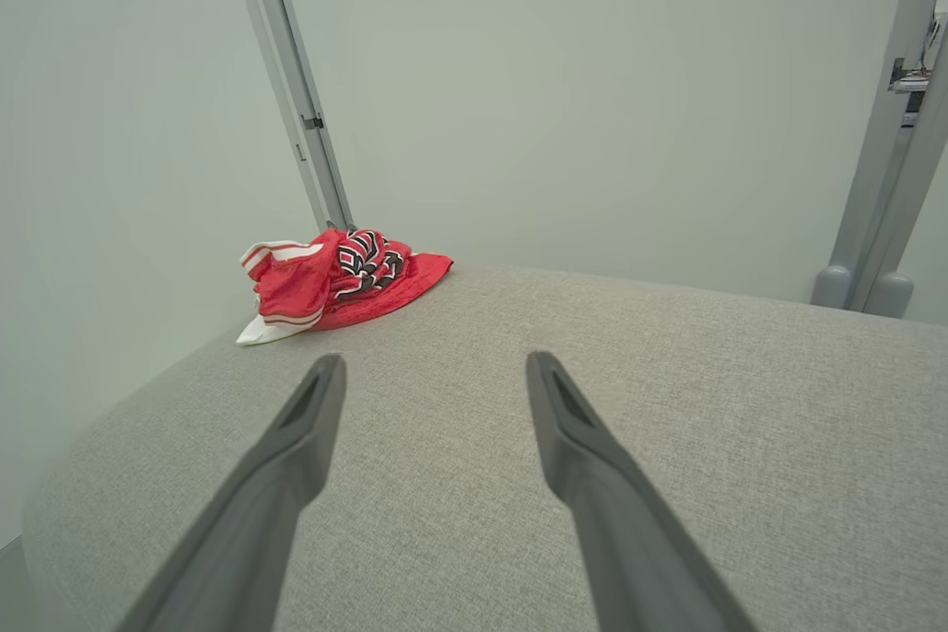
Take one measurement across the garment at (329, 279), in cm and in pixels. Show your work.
Physical size ≈ 21.7 cm
Opposite edges: (257, 294), (445, 256)
Size in pixels = √((445 − 257)² + (294 − 256)²) = 192 px
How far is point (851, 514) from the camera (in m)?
0.212
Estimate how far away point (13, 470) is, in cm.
69.2
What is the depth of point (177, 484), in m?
0.345
